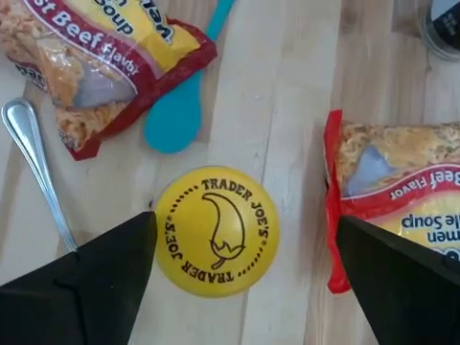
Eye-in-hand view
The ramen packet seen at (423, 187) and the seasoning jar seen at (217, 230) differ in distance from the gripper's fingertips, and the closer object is the seasoning jar.
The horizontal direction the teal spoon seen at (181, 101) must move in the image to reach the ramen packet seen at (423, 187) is right.
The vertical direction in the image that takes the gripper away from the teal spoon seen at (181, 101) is down.
